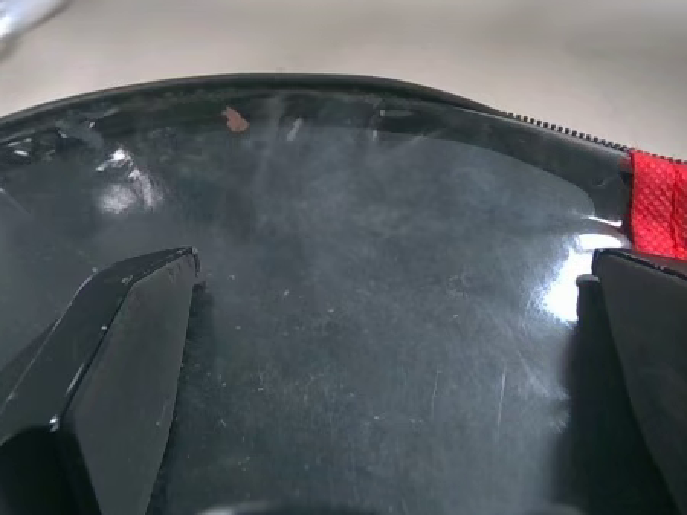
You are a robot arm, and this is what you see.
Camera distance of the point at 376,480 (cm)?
Around 8.9 cm
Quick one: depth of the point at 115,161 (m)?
Around 0.123 m
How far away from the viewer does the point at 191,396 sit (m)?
Around 0.095 m
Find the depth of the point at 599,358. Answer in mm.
Around 98 mm
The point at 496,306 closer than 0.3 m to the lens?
Yes
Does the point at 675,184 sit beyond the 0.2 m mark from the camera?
No
